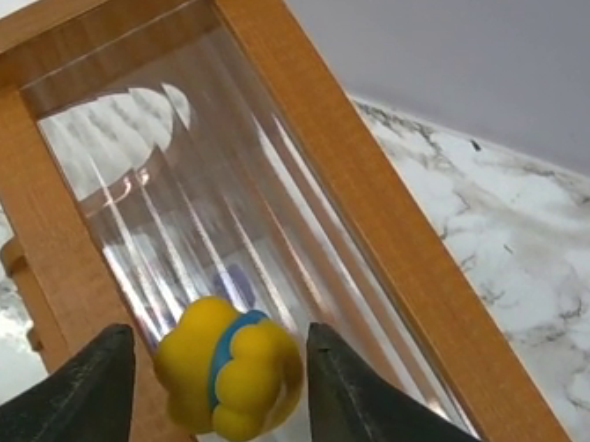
jaw tip to the yellow toy distance: 0.9 centimetres
